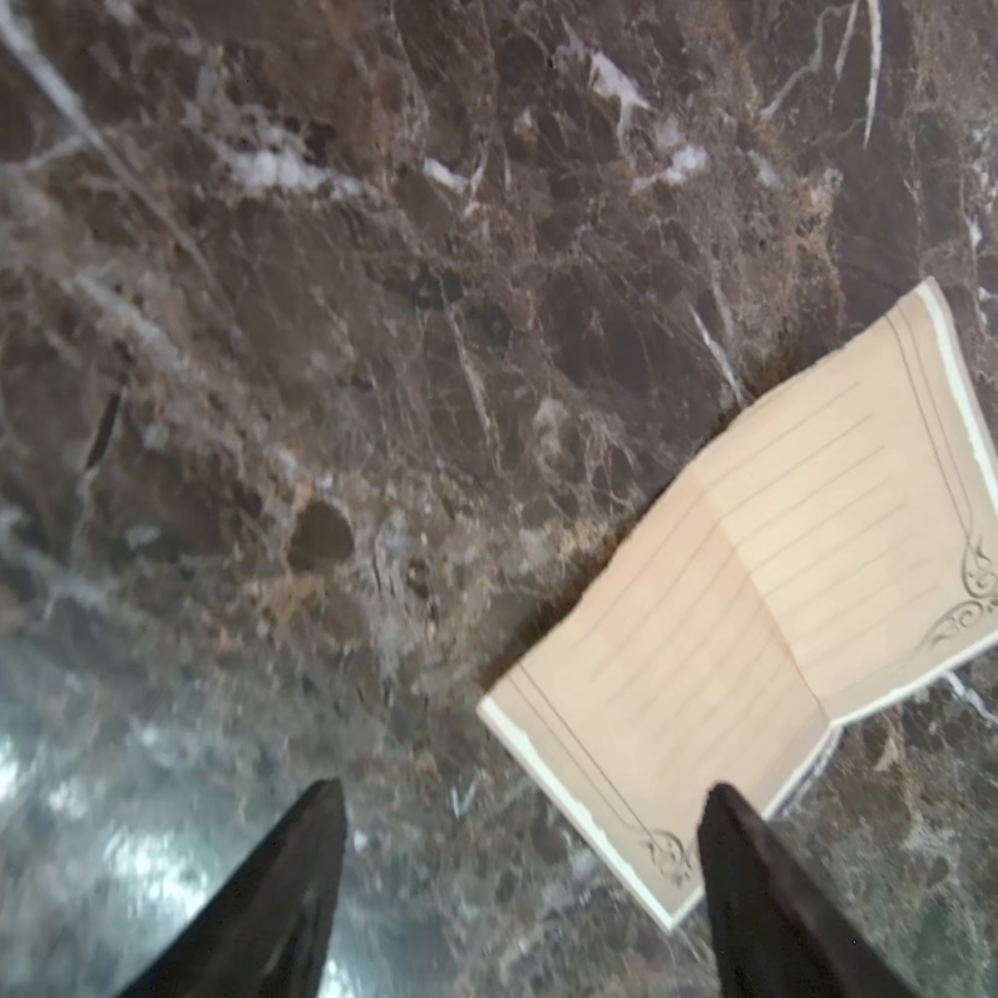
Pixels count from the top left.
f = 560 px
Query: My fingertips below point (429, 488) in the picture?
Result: yes
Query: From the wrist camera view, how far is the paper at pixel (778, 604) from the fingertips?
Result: 13.4cm
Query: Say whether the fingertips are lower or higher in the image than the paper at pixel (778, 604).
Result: lower
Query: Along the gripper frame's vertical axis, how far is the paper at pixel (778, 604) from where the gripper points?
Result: 3.1cm down
